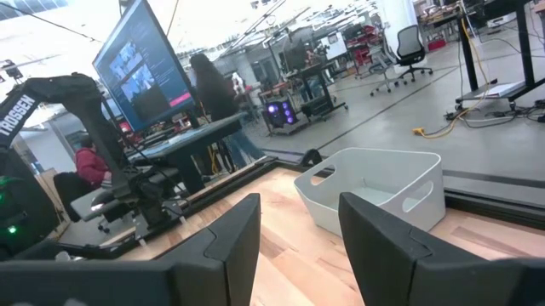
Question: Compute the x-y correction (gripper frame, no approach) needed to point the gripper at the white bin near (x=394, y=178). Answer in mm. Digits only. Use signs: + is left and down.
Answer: (-181, 133)

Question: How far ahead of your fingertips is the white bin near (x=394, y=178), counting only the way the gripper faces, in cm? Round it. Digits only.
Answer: 30

